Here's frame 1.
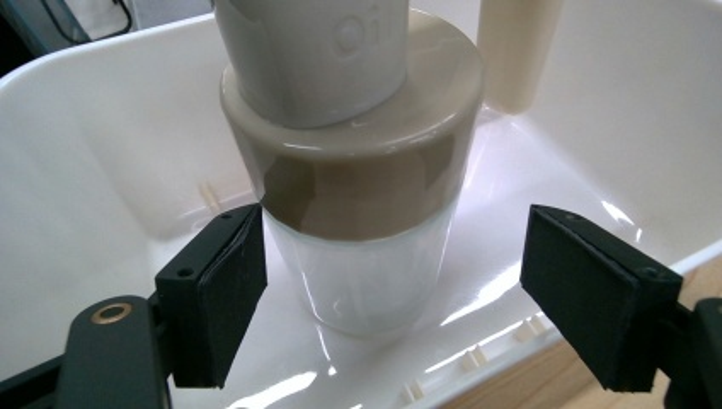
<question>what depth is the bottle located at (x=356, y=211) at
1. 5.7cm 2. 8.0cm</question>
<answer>2. 8.0cm</answer>
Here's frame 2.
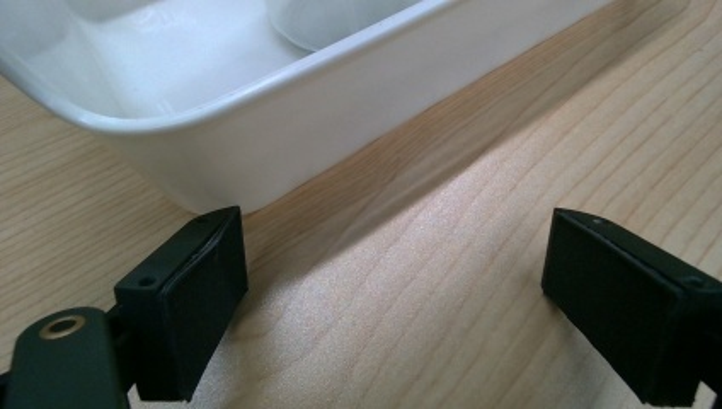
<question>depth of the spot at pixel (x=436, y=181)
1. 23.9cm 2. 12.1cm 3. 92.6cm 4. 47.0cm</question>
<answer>2. 12.1cm</answer>
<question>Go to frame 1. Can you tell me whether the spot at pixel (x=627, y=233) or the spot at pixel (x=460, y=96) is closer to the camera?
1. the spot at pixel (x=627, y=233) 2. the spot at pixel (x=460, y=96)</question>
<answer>2. the spot at pixel (x=460, y=96)</answer>
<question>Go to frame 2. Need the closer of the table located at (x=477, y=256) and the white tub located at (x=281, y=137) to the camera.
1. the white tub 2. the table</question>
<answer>1. the white tub</answer>
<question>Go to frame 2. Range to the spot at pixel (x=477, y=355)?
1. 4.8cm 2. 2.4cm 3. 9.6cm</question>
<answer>3. 9.6cm</answer>
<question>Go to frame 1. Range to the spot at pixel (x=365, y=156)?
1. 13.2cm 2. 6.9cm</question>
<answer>2. 6.9cm</answer>
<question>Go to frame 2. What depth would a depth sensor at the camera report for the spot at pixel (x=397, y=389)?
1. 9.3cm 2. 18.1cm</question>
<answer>1. 9.3cm</answer>
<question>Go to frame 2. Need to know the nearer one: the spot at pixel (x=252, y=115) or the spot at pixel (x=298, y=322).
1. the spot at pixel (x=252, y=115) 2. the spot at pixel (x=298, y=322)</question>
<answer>1. the spot at pixel (x=252, y=115)</answer>
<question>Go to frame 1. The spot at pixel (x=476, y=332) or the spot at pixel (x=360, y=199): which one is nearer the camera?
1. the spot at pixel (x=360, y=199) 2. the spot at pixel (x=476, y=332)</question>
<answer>1. the spot at pixel (x=360, y=199)</answer>
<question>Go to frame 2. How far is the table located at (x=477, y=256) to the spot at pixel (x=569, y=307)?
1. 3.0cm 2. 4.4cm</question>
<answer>1. 3.0cm</answer>
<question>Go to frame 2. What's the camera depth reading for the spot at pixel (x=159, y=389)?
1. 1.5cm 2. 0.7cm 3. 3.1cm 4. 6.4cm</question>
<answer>4. 6.4cm</answer>
